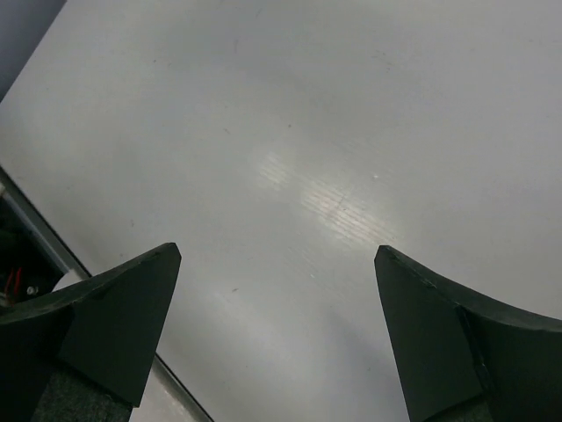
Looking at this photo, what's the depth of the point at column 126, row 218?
approximately 42.1 centimeters
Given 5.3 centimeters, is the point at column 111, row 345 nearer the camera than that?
no
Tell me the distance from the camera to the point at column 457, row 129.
approximately 30.5 centimeters
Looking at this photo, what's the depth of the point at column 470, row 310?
approximately 7.8 centimeters
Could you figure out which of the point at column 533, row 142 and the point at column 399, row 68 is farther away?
the point at column 399, row 68
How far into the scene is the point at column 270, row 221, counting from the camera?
approximately 35.1 centimeters
